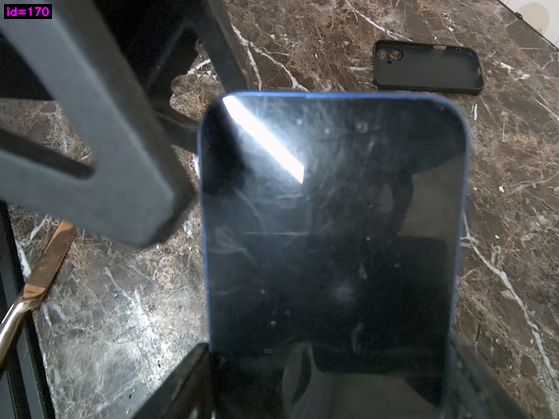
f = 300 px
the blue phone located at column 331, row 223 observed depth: 0.078 metres
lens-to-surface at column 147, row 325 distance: 0.298 metres
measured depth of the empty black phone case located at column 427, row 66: 0.367 metres
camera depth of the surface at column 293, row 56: 0.397 metres
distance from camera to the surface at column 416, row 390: 0.084 metres
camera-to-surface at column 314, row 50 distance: 0.398 metres
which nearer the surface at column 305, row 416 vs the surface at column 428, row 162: The surface at column 428, row 162
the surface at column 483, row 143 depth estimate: 0.323 metres
